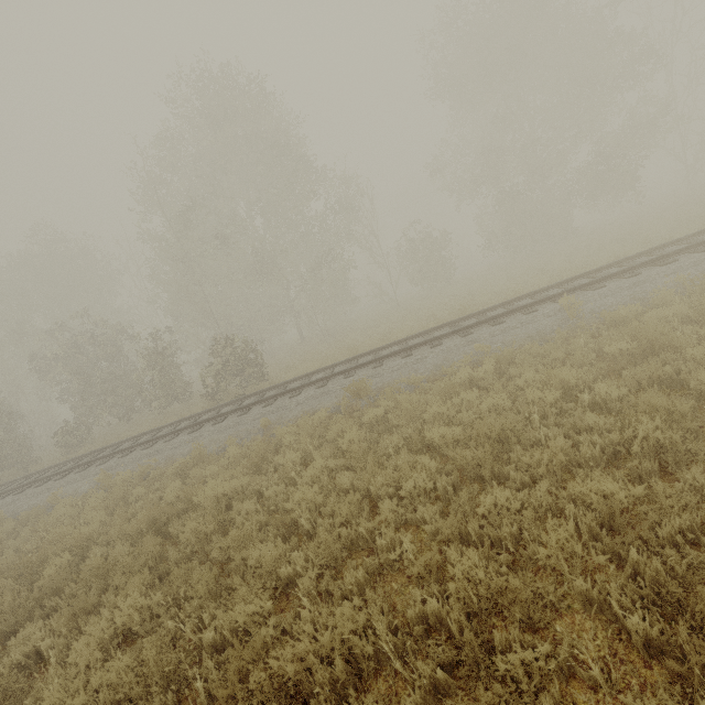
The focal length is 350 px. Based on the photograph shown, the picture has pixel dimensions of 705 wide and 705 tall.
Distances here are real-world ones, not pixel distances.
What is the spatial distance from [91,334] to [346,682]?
888 inches

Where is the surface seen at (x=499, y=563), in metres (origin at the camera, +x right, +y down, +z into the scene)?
(1.58, 2.27, 3.79)

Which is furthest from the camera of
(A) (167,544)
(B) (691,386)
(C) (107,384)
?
(C) (107,384)

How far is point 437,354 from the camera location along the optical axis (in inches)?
420

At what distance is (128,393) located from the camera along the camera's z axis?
20547mm

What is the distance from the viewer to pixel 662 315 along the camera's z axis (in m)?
7.60

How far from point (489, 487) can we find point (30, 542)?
11991 mm

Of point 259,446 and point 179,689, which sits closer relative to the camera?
point 179,689

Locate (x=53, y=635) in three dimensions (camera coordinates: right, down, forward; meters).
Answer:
(-4.63, 4.37, 5.45)

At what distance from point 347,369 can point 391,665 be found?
354 inches

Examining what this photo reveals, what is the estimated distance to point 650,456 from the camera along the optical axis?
14.5 feet

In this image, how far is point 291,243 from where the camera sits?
82.0ft

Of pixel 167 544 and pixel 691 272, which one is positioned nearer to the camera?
pixel 167 544

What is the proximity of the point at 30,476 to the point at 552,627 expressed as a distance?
824 inches

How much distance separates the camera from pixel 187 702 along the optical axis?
3.81m

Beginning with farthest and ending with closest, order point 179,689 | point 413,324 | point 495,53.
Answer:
point 495,53 > point 413,324 > point 179,689

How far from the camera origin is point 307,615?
3920mm

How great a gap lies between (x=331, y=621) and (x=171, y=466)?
7.89 metres

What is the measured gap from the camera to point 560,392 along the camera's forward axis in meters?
6.27

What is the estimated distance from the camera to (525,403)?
690 centimetres

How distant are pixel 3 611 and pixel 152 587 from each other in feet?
10.9
